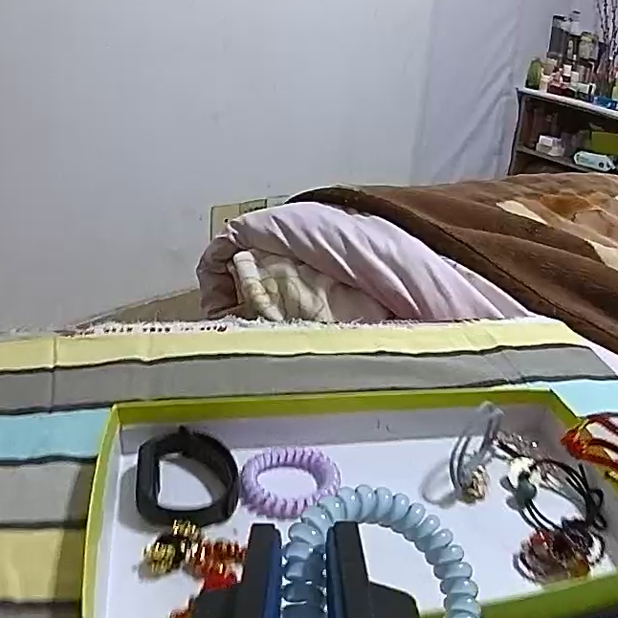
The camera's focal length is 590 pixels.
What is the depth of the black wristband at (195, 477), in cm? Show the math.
Actual size ≈ 5.3 cm
Endpoints: (136, 477), (238, 477)
Apparent size = 238 − 136 = 102 px
Depth = focal length × actual size / apparent size = 590 × 5.3 / 102 = 30.7 cm
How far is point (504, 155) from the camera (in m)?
2.24
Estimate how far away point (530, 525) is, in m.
0.30
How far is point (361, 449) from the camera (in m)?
0.35
